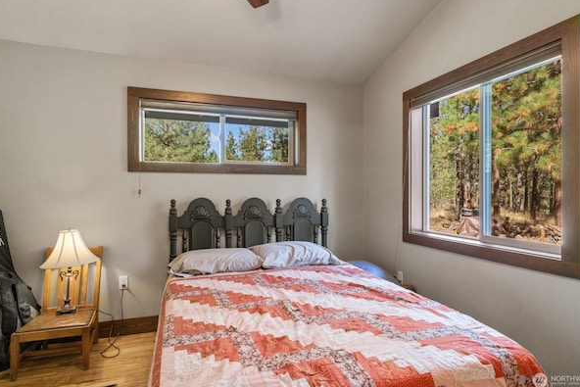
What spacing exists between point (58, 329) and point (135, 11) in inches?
92.7

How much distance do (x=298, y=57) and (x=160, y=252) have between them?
7.46 feet

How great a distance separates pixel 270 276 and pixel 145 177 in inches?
57.8

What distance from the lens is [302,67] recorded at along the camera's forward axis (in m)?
3.12

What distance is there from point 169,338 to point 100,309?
1.77 m

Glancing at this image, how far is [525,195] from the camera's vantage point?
205cm

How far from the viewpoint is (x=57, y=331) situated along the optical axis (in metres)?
2.10

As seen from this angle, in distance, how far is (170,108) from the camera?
2926 mm

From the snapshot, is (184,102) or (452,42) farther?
(184,102)

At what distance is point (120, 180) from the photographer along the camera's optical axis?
273 centimetres

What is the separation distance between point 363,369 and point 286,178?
90.9 inches

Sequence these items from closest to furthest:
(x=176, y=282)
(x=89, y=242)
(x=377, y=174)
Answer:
(x=176, y=282) < (x=89, y=242) < (x=377, y=174)

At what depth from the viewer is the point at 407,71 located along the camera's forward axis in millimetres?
2892

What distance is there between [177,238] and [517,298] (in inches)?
106

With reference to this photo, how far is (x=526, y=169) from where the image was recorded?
6.65ft

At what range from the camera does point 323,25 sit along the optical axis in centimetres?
264

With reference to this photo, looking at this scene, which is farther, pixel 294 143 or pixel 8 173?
pixel 294 143

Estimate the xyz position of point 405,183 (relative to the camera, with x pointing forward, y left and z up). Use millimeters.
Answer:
(2927, -1106, 95)

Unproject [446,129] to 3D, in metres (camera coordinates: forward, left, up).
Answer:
(2.69, -1.38, 0.57)

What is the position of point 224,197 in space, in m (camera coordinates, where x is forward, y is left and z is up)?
(3.03, 0.64, -0.04)

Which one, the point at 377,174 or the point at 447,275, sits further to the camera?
the point at 377,174

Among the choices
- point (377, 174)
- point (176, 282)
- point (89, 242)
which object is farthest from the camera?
point (377, 174)

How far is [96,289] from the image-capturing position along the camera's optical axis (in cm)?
256
